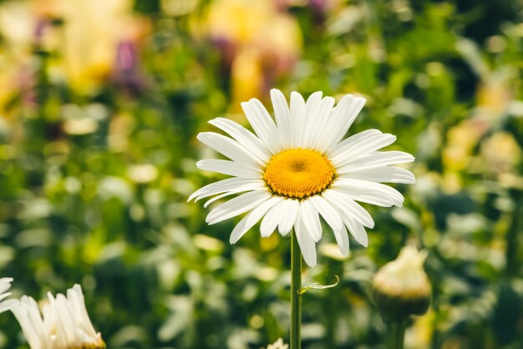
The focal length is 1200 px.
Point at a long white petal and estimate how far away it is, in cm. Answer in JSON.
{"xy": [376, 161], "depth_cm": 37.9}
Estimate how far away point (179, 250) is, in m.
0.588
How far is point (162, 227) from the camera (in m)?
0.611
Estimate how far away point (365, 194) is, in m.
0.368
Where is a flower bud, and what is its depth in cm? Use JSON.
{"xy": [402, 285], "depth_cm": 43.0}
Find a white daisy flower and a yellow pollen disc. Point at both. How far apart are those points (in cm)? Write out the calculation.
White daisy flower: at (302, 171), depth ≈ 37.7 cm
Yellow pollen disc: at (298, 173), depth ≈ 37.6 cm
Gap in the image plane ≈ 0.1 cm
Depth gap = 37.7 − 37.6 = 0.1 cm
Straight-line distance = √(gap in the image plane² + depth gap²) = √(0.1² + 0.1²) = 0.1 cm
